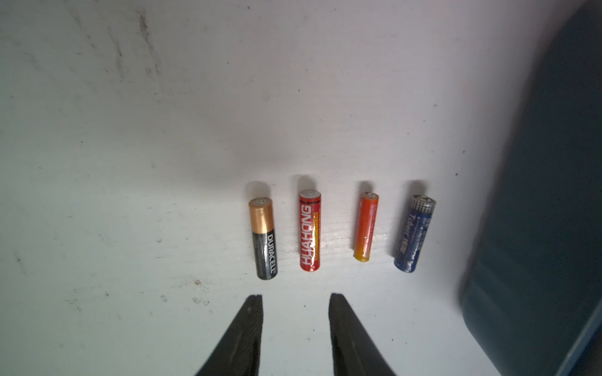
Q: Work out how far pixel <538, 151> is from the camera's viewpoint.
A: I'd estimate 12.1 centimetres.
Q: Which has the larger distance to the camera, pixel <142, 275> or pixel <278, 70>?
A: Pixel <142, 275> is the farther one.
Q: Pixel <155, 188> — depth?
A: I'd say 12.3 centimetres.
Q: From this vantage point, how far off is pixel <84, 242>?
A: Looks like 13.1 centimetres.
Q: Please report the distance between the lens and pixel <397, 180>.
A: Around 13.1 centimetres.
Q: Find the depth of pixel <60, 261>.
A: The camera is 13.4 centimetres from pixel <60, 261>.
